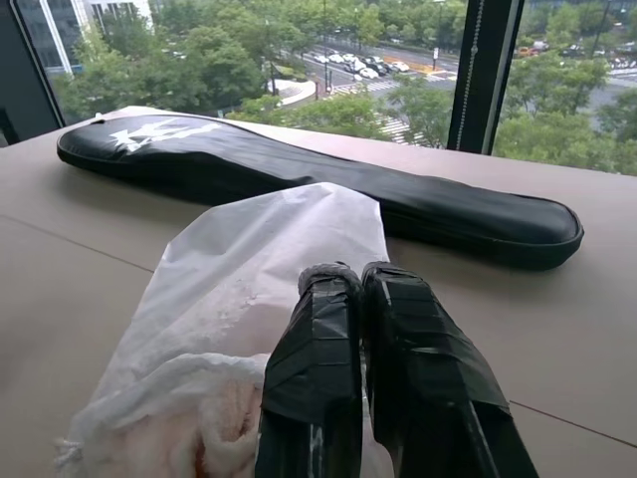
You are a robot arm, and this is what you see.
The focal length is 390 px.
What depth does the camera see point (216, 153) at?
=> 45.4 cm, roughly.
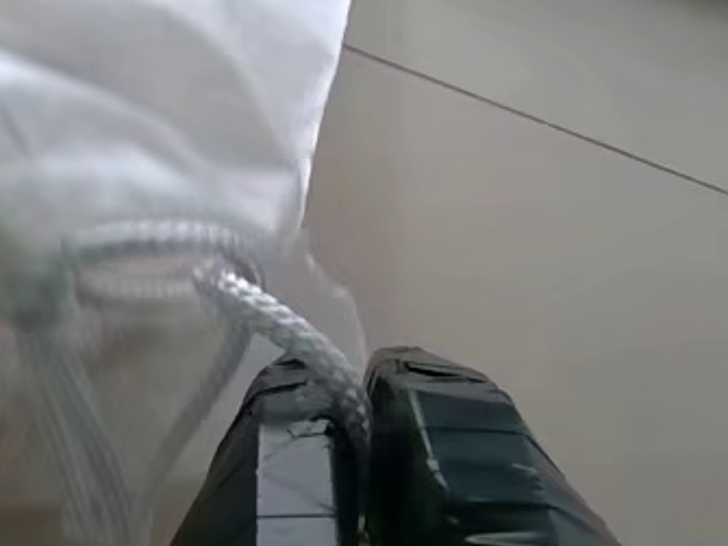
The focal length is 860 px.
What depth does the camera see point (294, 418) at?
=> 7.4 cm, roughly.
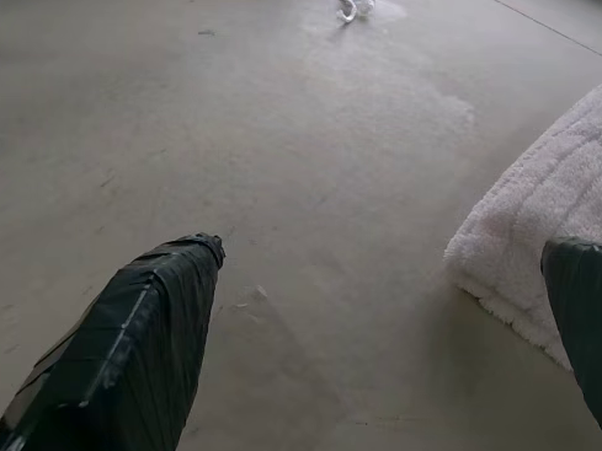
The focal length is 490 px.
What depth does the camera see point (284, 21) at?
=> 25.5 cm, roughly.
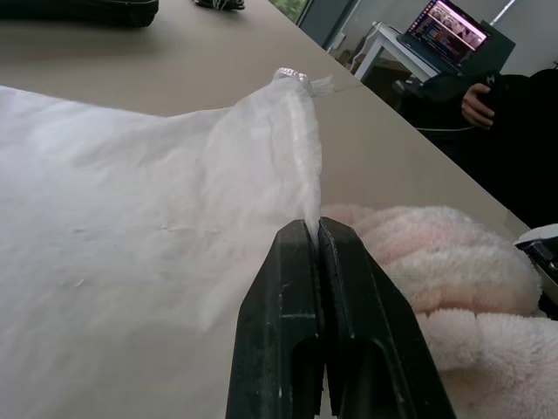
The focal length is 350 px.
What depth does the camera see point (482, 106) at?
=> 81.5 cm, roughly.
